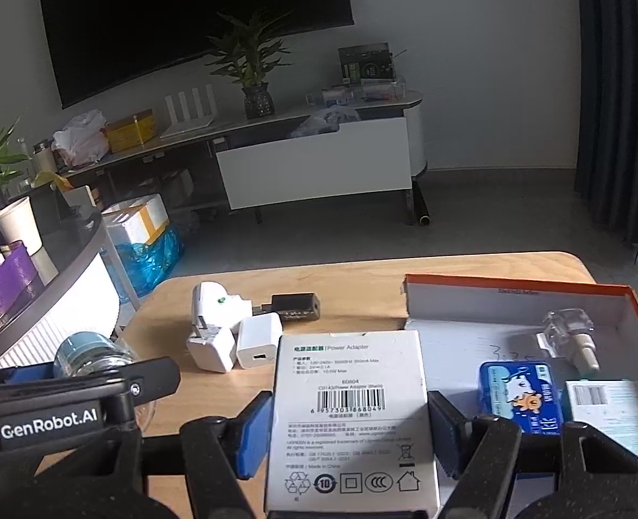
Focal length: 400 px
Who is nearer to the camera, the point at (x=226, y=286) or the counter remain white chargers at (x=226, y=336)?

the counter remain white chargers at (x=226, y=336)

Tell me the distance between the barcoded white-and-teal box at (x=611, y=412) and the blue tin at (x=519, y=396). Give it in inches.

about 2.8 inches

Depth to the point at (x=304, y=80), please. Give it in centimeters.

about 148.6 centimeters

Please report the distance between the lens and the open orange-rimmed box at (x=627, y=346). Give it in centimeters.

about 27.7 centimeters

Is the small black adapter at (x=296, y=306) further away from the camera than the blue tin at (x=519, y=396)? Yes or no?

yes

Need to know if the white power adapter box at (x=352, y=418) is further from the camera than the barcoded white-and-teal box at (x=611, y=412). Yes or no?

no

